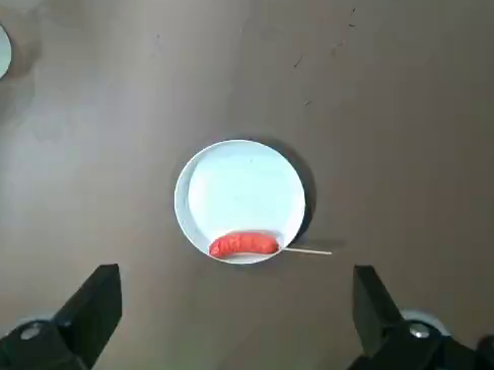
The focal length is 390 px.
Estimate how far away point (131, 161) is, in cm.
56.6
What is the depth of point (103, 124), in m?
0.558
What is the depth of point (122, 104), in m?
0.552
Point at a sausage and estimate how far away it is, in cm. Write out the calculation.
Pixel: (252, 241)
Edge pixels: (209, 246), (276, 241)
Apparent size = √((276 − 209)² + (246 − 241)²) = 67 px
Physical size ≈ 9.5 cm
Depth = focal length × physical size ÷ apparent size = 390 × 9.5 ÷ 67 = 55.3 cm
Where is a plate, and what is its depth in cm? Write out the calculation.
Pixel: (237, 186)
Edge pixels: (175, 202), (303, 189)
Apparent size = √((303 − 175)² + (202 − 189)²) = 129 px
Physical size ≈ 18.2 cm
Depth = focal length × physical size ÷ apparent size = 390 × 18.2 ÷ 129 = 55.0 cm
